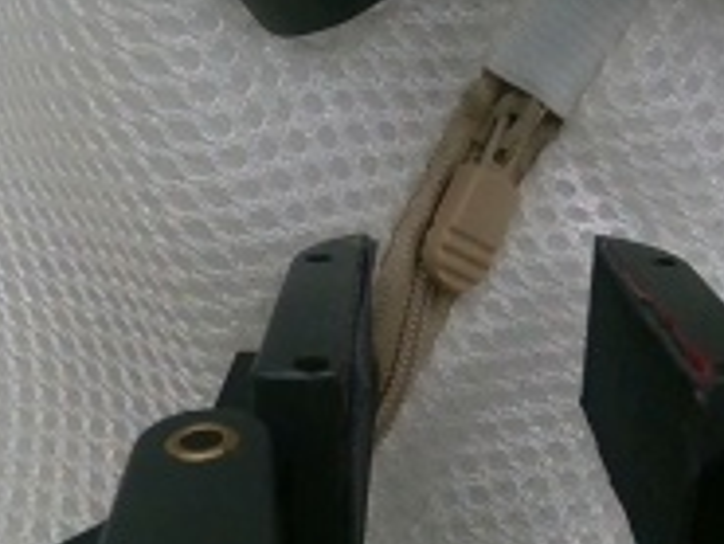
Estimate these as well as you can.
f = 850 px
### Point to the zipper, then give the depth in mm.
(x=432, y=279), 136 mm

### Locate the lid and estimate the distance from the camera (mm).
Not visible.

